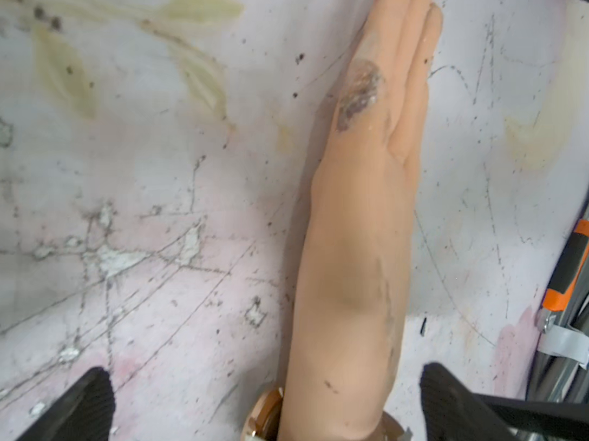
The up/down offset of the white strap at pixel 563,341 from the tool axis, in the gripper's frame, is 7.8 in down.
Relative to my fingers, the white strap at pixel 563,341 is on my right.
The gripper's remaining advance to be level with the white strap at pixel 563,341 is 7.2 in.
